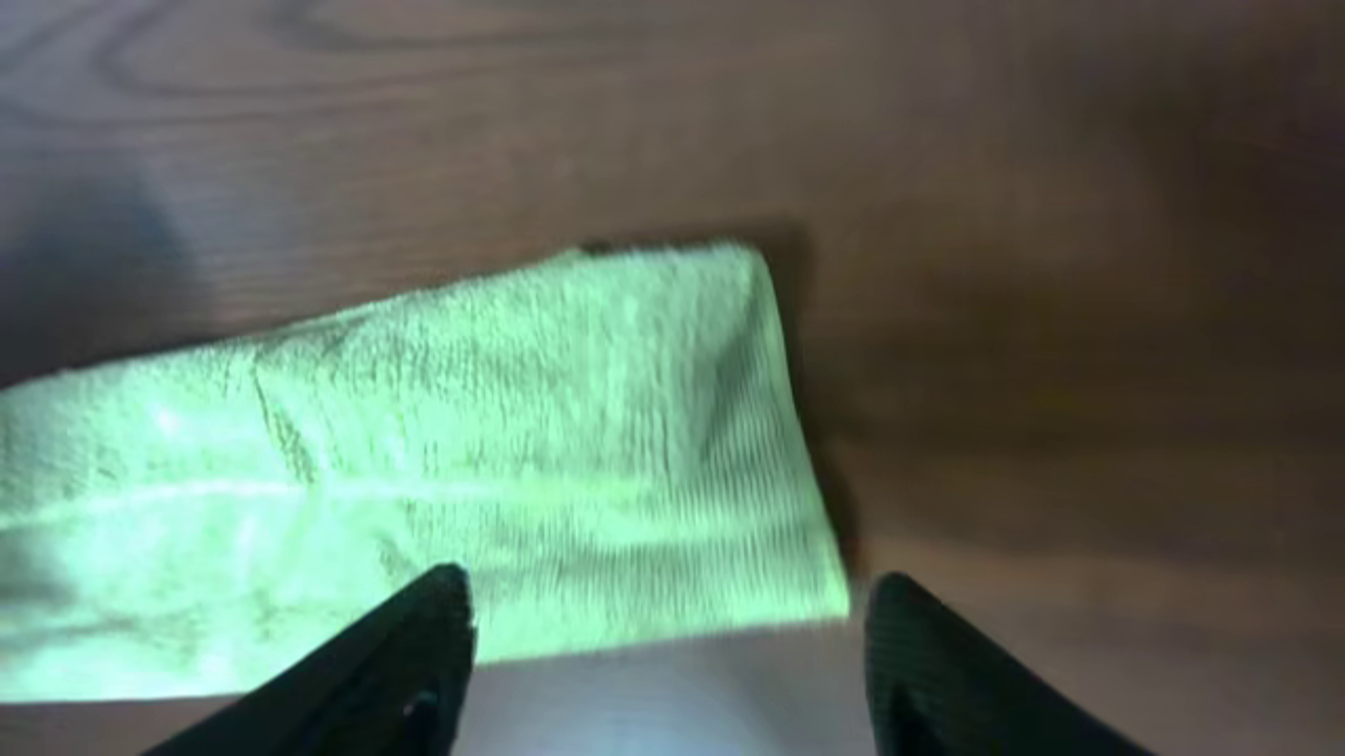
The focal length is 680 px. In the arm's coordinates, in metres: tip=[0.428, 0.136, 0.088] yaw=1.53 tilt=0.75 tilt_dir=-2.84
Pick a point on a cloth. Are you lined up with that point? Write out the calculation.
Cloth: pixel (526, 423)
Going straight down, the gripper lands at: (770, 598)
Error right in the picture ~ -0.066 m
Error up in the picture ~ 0.047 m
Picture right, in the arm's axes = (cos(yaw), sin(yaw)) = (cos(1.53), sin(1.53)) = (0.041, 0.999)
Picture up, in the arm's axes = (-sin(yaw), cos(yaw)) = (-0.999, 0.041)
Move = error right * picture right + error up * picture up = -0.066 * (0.041, 0.999) + 0.047 * (-0.999, 0.041) = (-0.050, -0.064) m
New position = tip + move = (0.428, 0.136) + (-0.050, -0.064) = (0.378, 0.072) m
Length of the move = sqrt((-0.050)**2 + (-0.064)**2) = 0.081 m
Lined up (within 0.02 m)? 0.081 >= 0.02, so no
